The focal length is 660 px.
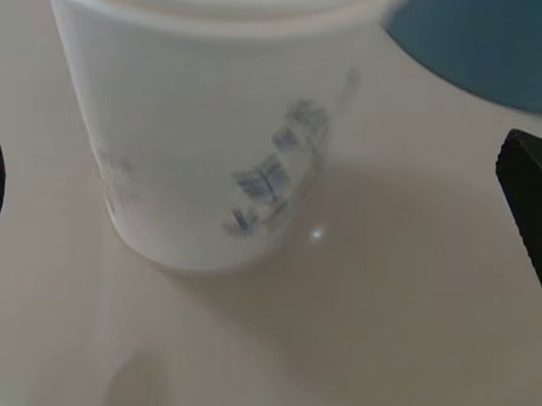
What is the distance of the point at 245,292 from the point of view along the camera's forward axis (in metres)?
0.183

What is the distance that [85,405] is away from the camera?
0.159m

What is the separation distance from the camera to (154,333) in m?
0.172

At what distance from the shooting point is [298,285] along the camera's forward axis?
18.7 cm

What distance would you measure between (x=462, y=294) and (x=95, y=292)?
101 mm

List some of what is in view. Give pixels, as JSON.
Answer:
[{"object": "cup", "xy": [218, 52]}]

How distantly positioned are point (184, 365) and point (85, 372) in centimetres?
2.5

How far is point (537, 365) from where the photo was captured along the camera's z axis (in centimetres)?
18.3

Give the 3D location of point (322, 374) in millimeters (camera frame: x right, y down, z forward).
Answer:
(13, 43, 173)

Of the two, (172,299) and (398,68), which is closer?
(172,299)

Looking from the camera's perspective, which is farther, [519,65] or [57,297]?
[519,65]

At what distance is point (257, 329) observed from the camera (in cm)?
17.7

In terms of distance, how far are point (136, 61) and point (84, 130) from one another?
101mm

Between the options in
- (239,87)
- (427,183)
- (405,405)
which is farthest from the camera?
(427,183)

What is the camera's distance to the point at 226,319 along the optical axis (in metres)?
0.177

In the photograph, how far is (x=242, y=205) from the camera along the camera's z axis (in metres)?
0.158

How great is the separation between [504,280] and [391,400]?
0.171 ft

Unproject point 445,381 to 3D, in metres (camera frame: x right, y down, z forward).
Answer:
(0.044, 0.045, 0.176)
